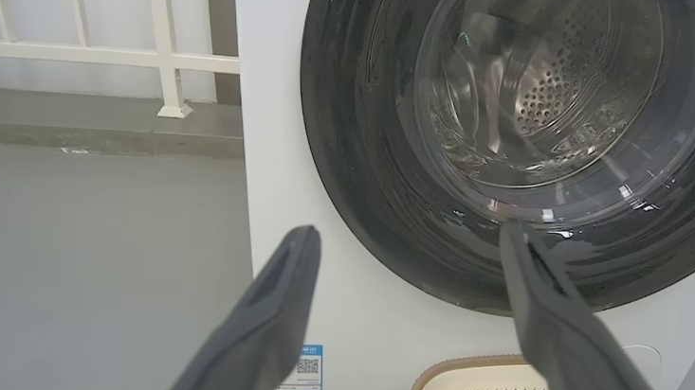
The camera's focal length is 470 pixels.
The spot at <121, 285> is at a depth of 75.9 cm.
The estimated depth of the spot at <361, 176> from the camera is 40.2 cm.
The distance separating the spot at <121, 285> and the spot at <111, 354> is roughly 12.7 cm.
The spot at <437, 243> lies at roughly 44.1 cm from the camera.
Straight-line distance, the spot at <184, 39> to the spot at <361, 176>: 84.1 cm.
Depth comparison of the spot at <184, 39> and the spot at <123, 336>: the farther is the spot at <184, 39>.
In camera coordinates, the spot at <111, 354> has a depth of 65.8 cm.
